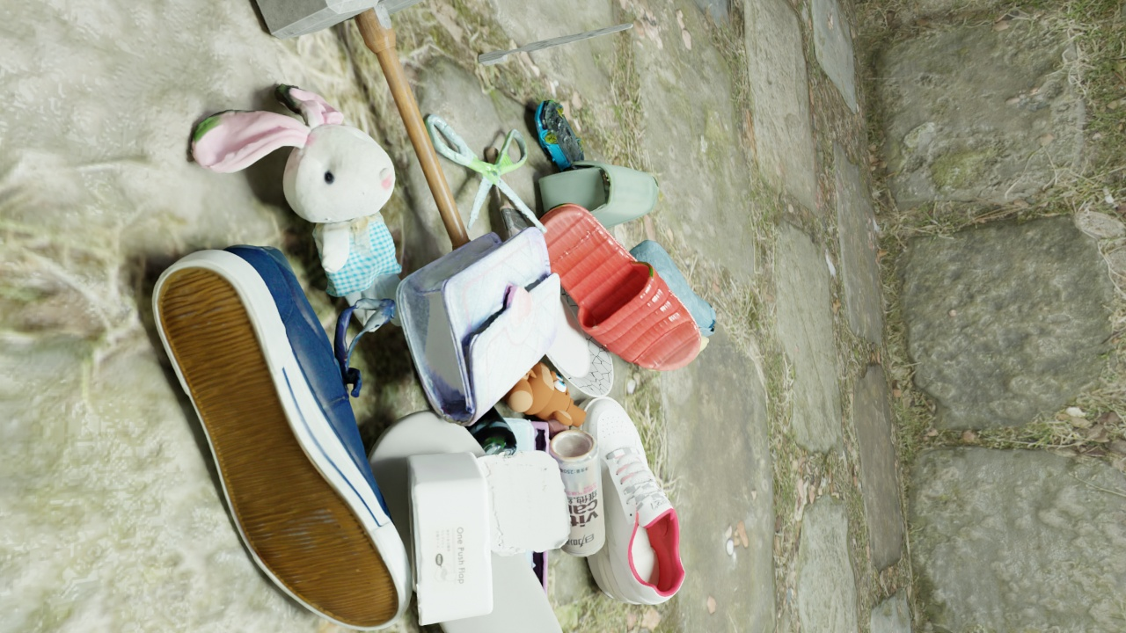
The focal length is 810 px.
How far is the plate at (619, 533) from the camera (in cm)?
99.9
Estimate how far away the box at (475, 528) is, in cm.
61.6
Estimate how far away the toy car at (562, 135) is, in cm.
95.4
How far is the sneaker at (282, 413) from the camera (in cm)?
58.5
